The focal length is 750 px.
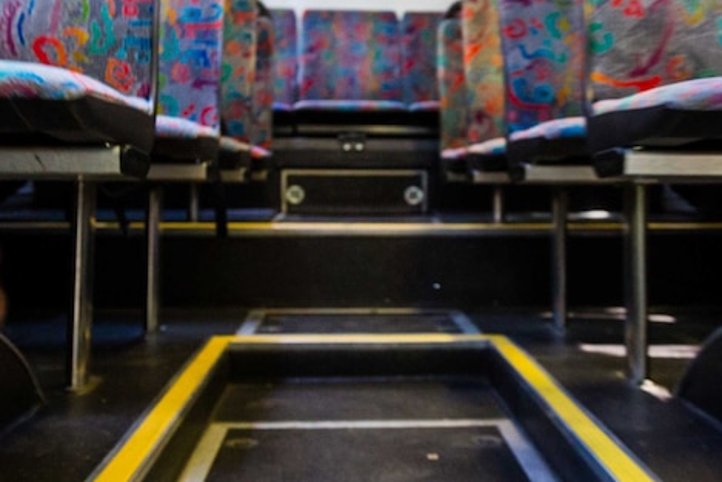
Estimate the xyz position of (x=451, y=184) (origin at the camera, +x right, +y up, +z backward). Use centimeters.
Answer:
(47, 30, -385)

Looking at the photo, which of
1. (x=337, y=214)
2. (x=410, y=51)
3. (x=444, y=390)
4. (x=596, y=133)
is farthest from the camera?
(x=410, y=51)

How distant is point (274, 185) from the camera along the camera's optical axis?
151 inches

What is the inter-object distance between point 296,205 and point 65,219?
1.25 metres

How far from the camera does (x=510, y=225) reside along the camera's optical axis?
2728mm

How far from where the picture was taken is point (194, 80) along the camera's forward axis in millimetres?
2046

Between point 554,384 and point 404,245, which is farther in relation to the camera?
point 404,245

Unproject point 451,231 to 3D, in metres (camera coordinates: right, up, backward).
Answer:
(0.33, 0.03, -2.67)

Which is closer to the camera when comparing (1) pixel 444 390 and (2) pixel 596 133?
(2) pixel 596 133

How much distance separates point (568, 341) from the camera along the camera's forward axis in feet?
6.57

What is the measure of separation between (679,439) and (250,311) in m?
1.67

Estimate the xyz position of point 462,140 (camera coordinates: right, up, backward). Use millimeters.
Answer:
(449, 441, -3273)

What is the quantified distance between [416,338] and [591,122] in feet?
3.21

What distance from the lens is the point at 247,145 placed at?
261cm

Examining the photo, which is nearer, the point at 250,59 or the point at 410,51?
the point at 250,59

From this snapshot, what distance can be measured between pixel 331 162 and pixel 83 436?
269cm

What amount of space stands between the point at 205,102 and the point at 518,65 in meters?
0.89

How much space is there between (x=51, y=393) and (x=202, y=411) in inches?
11.4

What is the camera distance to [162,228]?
8.75 ft

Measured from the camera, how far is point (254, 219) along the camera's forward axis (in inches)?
120

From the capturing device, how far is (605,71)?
1.31 metres

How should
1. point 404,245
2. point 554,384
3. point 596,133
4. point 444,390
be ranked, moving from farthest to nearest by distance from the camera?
point 404,245, point 444,390, point 554,384, point 596,133

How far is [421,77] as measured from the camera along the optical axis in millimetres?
4934
